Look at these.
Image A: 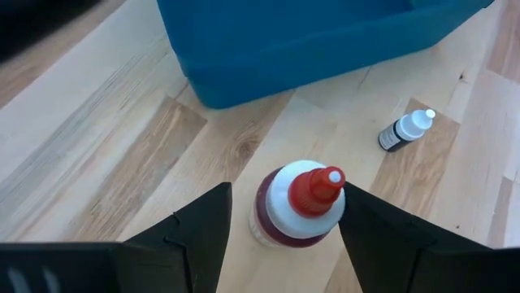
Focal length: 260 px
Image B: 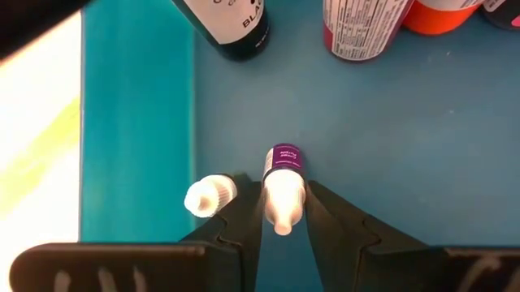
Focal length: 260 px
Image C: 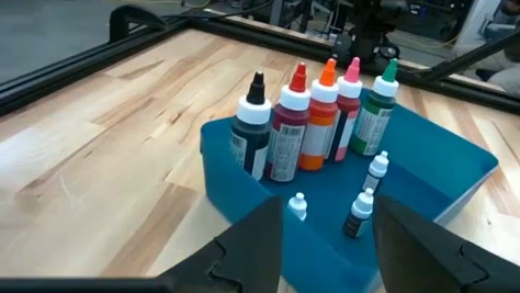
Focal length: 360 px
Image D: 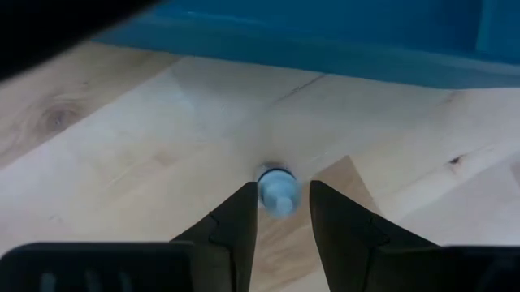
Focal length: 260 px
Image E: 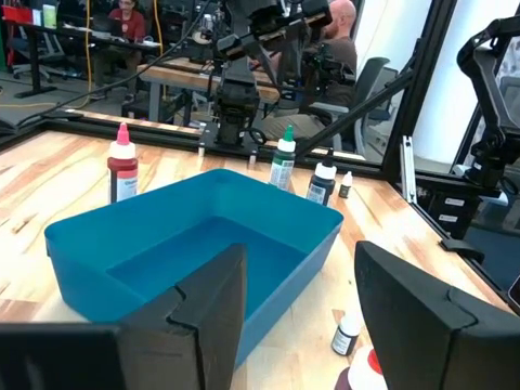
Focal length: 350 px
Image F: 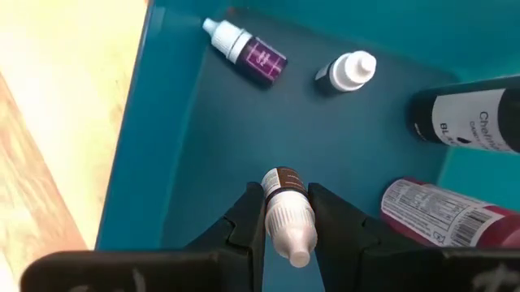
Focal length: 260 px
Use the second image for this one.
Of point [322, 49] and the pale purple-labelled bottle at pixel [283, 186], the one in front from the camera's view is the pale purple-labelled bottle at pixel [283, 186].
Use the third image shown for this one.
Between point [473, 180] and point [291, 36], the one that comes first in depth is point [473, 180].
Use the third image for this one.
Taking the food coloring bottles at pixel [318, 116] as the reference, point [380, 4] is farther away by 28 cm.
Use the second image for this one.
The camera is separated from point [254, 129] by 14 cm.
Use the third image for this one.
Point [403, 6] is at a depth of 64 cm.
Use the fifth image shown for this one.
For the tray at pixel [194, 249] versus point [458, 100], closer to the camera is the tray at pixel [194, 249].
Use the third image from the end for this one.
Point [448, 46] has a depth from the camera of 14 cm.
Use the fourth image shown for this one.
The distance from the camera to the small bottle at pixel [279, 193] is 10 cm.
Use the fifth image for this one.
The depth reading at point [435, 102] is 337 cm.
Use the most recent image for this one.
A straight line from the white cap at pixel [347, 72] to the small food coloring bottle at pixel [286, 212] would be 7 cm long.
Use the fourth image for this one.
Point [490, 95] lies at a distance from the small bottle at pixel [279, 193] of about 13 cm.
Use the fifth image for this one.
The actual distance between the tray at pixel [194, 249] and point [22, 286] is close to 17 cm.
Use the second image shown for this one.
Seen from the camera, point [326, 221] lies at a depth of 8 cm.
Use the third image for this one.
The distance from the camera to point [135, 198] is 32 cm.
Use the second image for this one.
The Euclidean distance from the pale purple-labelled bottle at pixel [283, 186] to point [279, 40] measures 9 cm.
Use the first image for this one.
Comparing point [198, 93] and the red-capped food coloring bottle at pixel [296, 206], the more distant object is point [198, 93].
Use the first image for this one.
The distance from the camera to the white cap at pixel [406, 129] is 18 cm.
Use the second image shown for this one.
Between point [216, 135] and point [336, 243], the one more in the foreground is point [336, 243].
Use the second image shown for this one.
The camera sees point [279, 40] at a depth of 14 cm.
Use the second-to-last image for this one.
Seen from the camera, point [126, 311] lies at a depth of 25 cm.
